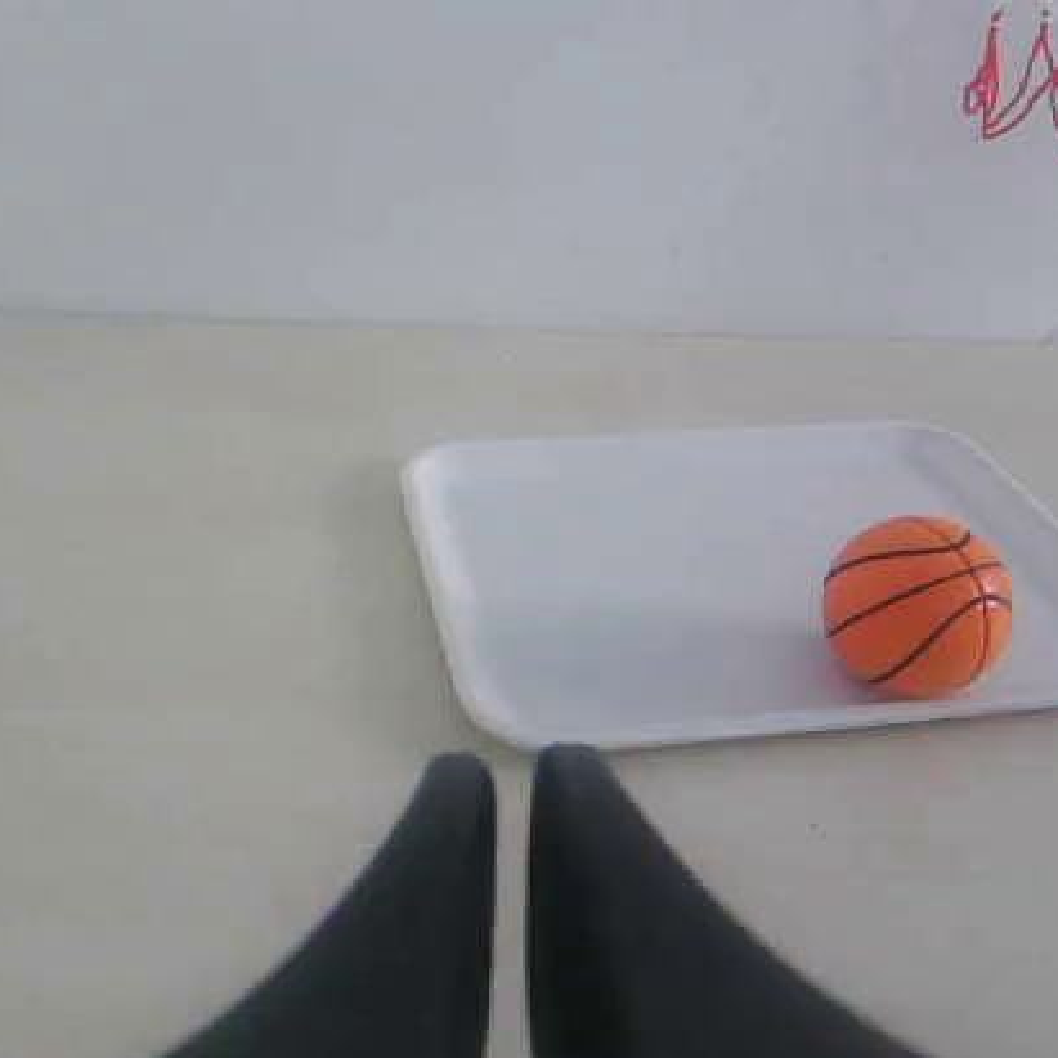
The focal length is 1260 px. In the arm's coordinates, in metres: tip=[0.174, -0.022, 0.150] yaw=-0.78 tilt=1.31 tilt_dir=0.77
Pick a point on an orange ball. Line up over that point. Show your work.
Orange ball: at (917, 606)
Where the gripper would land: below the picture
Offset right in the picture ≈ 0.138 m
Offset up in the picture ≈ 0.243 m
Picture right, in the arm's axes = (cos(yaw), sin(yaw)) = (cos(-0.78), sin(-0.78)) = (0.711, -0.703)
Picture up, in the arm's axes = (-sin(yaw), cos(yaw)) = (0.703, 0.711)
Move = offset right × picture right + offset up × picture up = 0.138 × (0.711, -0.703) + 0.243 × (0.703, 0.711) = (0.269, 0.076) m
New position = tip + move = (0.174, -0.022) + (0.269, 0.076) = (0.443, 0.054) m
Distance to move = √(0.269² + 0.076²) = 0.280 m
Lined up before moving (within 0.02 m)? 0.280 ≥ 0.02, so no
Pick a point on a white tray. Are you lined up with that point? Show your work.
White tray: at (647, 570)
Where the gripper would land: below the picture
Offset right in the picture ≈ 0.065 m
Offset up in the picture ≈ 0.314 m
Picture right, in the arm's axes = (cos(yaw), sin(yaw)) = (cos(-0.78), sin(-0.78)) = (0.711, -0.703)
Picture up, in the arm's axes = (-sin(yaw), cos(yaw)) = (0.703, 0.711)
Move = offset right × picture right + offset up × picture up = 0.065 × (0.711, -0.703) + 0.314 × (0.703, 0.711) = (0.267, 0.178) m
New position = tip + move = (0.174, -0.022) + (0.267, 0.178) = (0.441, 0.156) m
Distance to move = √(0.267² + 0.178²) = 0.321 m
Lined up (within 0.02 m)? 0.321 ≥ 0.02, so no
